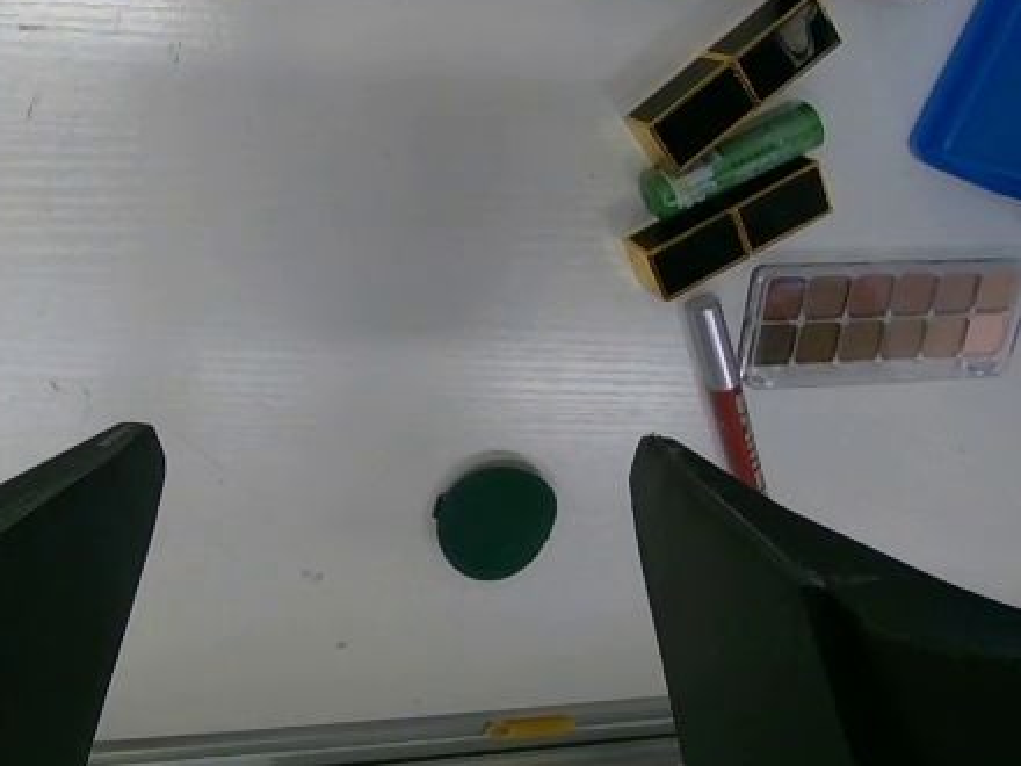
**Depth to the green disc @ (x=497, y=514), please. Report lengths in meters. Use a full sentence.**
Seen from the camera, the green disc @ (x=497, y=514) lies at a depth of 0.384 m.

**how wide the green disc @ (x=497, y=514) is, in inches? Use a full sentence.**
Side to side, the width of the green disc @ (x=497, y=514) is about 2.1 in.

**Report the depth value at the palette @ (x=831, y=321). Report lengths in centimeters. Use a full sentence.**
The palette @ (x=831, y=321) lies at roughly 38.2 cm from the camera.

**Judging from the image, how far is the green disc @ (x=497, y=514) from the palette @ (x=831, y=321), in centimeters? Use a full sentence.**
distance from the green disc @ (x=497, y=514) to the palette @ (x=831, y=321) is roughly 16.2 cm

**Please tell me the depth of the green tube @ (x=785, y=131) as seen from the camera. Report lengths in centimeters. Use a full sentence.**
Seen from the camera, the green tube @ (x=785, y=131) lies at a depth of 33.3 cm.

